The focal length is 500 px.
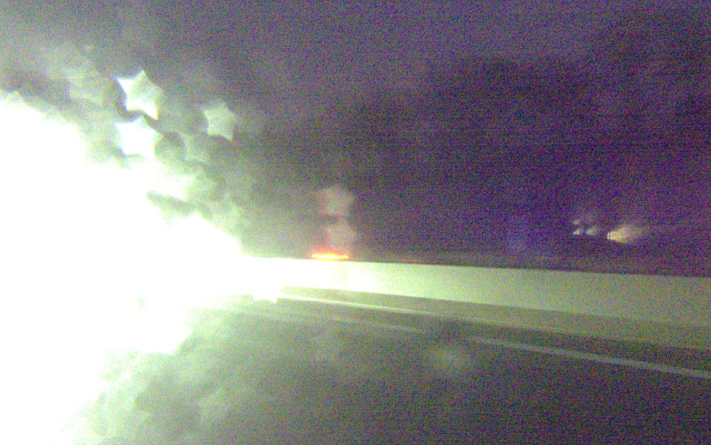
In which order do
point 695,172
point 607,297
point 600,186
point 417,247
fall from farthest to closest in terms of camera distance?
point 417,247 → point 600,186 → point 695,172 → point 607,297

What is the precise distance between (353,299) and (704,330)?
607 cm

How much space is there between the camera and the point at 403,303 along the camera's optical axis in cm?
933

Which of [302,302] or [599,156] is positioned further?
[599,156]

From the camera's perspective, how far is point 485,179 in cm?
4270

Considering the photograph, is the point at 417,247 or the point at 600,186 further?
the point at 417,247

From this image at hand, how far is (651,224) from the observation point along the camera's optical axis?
101 feet

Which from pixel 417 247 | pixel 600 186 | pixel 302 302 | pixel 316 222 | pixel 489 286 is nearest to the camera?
pixel 489 286

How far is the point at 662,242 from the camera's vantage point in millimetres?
29745

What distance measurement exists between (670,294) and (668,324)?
399 mm

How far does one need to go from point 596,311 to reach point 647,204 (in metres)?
31.5

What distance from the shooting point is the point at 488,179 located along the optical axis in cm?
4272

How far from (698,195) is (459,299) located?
31.9 m

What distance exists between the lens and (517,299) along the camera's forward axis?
25.8ft

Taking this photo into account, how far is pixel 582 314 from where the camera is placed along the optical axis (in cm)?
716

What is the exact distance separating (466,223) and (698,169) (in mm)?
17275

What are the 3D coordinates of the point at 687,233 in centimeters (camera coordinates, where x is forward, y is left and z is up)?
(2934, -2004, -66)

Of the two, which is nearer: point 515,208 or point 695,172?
point 695,172

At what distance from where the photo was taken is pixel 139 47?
4.24 ft

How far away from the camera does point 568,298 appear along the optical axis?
24.0ft

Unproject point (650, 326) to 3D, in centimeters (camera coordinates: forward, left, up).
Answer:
(648, -393, -134)

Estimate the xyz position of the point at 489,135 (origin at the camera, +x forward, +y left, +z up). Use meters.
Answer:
(43.00, -11.67, 7.33)

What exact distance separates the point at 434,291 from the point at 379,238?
1532 inches
